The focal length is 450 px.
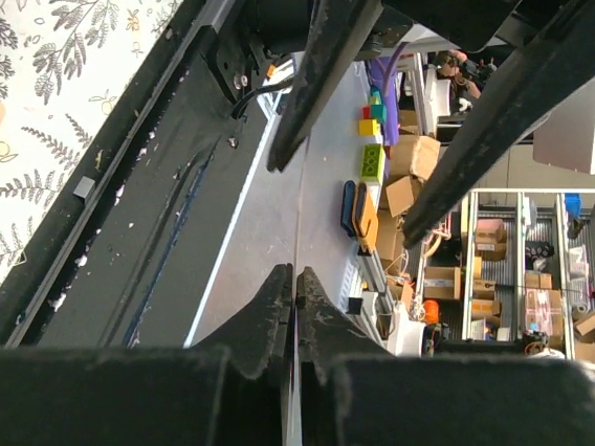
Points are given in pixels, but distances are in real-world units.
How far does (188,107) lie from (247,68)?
3.54 inches

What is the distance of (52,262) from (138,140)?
0.324 ft

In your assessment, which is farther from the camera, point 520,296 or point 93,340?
point 520,296

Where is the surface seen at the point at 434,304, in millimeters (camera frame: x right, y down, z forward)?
(1080, 641, 3562)

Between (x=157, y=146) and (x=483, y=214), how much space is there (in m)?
4.116

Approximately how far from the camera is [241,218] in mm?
424

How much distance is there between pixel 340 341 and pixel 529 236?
4.214 m

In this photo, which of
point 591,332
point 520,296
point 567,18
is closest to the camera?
point 567,18

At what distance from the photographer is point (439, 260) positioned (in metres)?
3.858

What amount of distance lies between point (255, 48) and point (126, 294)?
25.6 centimetres

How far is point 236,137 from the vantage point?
1.337 feet

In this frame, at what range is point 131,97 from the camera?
29.7 centimetres

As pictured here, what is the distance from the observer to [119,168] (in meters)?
0.288

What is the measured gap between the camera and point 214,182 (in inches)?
14.95

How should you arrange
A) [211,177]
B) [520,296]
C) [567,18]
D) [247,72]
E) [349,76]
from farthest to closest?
1. [520,296]
2. [349,76]
3. [247,72]
4. [211,177]
5. [567,18]

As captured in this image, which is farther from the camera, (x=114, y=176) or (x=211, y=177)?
(x=211, y=177)

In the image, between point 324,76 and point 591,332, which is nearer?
point 324,76

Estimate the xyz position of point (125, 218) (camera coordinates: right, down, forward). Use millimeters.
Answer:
(-112, -3, 293)

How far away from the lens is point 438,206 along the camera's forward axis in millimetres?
116

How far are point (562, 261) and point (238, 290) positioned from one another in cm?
380.3

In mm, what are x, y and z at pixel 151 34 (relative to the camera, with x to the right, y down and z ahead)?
(-102, -132, 311)

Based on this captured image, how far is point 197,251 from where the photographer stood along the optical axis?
1.186 ft

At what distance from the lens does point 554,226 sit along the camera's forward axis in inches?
148.11
